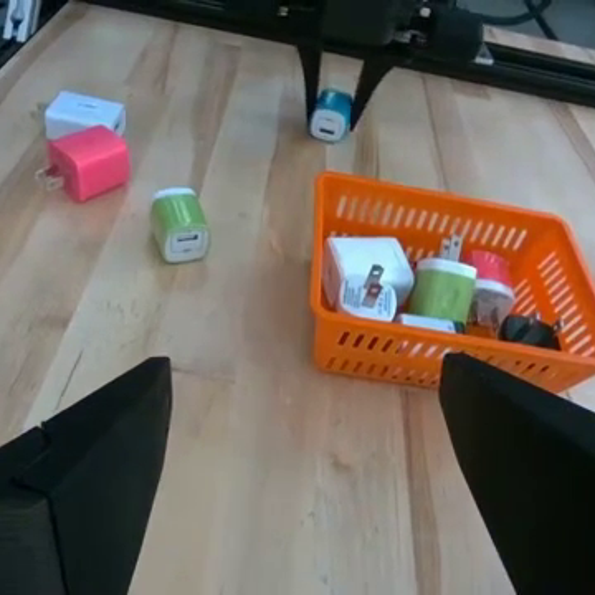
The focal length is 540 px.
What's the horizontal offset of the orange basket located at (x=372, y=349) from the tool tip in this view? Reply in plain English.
The left/right displacement of the orange basket located at (x=372, y=349) relative to the tool tip is 4.0 centimetres right.
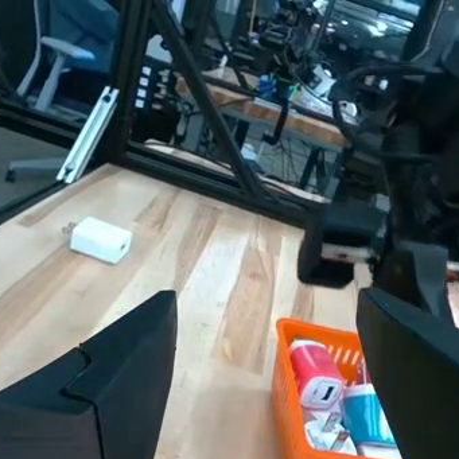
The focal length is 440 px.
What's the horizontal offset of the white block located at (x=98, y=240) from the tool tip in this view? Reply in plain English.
The left/right displacement of the white block located at (x=98, y=240) relative to the tool tip is 13.9 centimetres left.
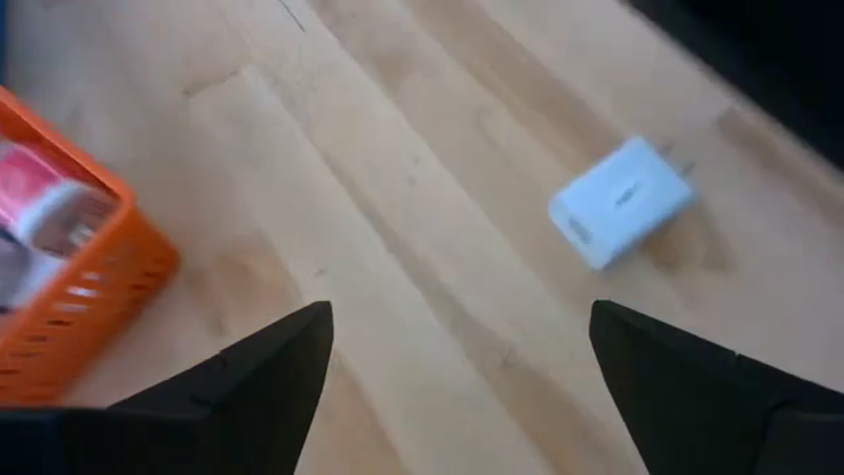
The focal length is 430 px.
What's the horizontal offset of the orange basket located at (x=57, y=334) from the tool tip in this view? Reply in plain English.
The left/right displacement of the orange basket located at (x=57, y=334) relative to the tool tip is 14.4 centimetres left.
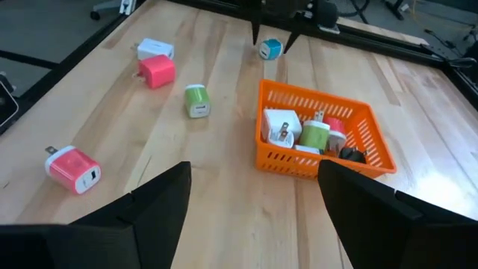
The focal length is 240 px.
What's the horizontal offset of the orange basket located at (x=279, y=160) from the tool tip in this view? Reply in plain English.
The left/right displacement of the orange basket located at (x=279, y=160) relative to the tool tip is 3.5 centimetres right.
